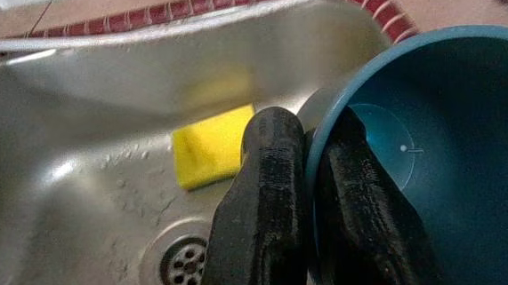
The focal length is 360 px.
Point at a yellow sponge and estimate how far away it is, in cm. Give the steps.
Pixel: (206, 146)
Opposite edges: (206, 119), (225, 177)
Size in the image = sqrt((225 - 206)^2 + (177 - 119)^2) = 61 px
Real size ≈ 6.7 cm
Depth = focal length * real size / size in the image = 360 * 6.7 / 61 = 39.5 cm
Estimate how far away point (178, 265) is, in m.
0.321
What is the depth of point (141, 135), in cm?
39.7
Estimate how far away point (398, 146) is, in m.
0.156
